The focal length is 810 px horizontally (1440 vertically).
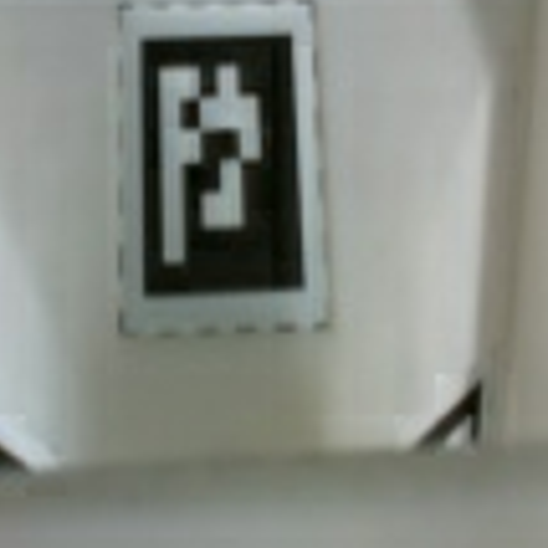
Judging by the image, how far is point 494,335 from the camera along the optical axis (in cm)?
12.1

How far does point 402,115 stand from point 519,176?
0.70 inches

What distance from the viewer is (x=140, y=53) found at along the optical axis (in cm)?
10.9

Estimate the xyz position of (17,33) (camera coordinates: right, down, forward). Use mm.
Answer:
(-34, -18, 107)

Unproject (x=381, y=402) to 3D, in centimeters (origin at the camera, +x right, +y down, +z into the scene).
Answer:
(1.5, 1.0, 11.9)

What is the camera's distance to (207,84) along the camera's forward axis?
0.365ft

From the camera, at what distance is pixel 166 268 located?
0.368 ft

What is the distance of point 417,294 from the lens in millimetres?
118

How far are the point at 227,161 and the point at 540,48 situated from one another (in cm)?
4.3

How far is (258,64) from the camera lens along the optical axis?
0.112 metres

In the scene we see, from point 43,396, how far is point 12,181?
0.057 ft

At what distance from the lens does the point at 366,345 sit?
11.7 centimetres

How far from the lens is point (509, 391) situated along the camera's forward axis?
4.82 inches

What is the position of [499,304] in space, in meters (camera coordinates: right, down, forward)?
(0.032, 0.003, 0.121)

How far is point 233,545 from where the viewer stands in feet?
0.254

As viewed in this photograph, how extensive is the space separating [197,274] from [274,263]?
0.43 inches
